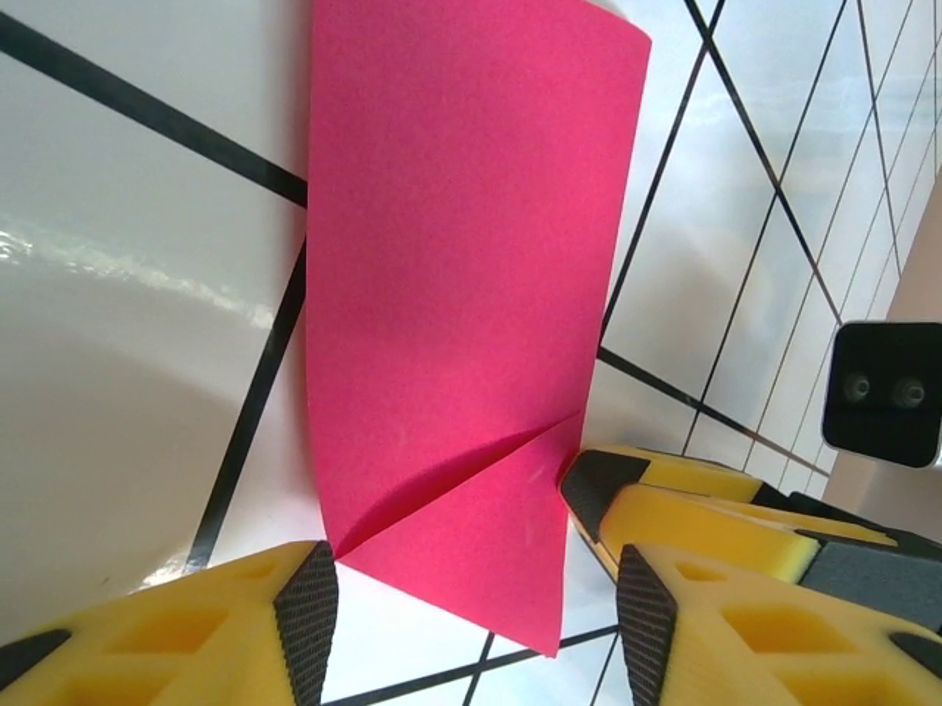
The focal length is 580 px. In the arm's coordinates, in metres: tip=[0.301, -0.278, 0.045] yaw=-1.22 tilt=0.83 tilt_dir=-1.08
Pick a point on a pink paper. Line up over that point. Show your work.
Pink paper: pixel (473, 121)
Going straight down, the gripper lands at: (353, 490)
Gap right in the picture ≈ 0.033 m
Gap up in the picture ≈ 0.068 m
Picture right, in the arm's axes = (cos(yaw), sin(yaw)) = (cos(-1.22), sin(-1.22)) = (0.344, -0.939)
Picture up, in the arm's axes = (-sin(yaw), cos(yaw)) = (0.939, 0.344)
Move = gap right × picture right + gap up × picture up = 0.033 × (0.344, -0.939) + 0.068 × (0.939, 0.344) = (0.075, -0.008) m
New position = tip + move = (0.301, -0.278) + (0.075, -0.008) = (0.376, -0.286) m
Length of the move = √(0.075² + (-0.008)²) = 0.075 m
Lined up before moving (within 0.02 m)? 0.075 ≥ 0.02, so no
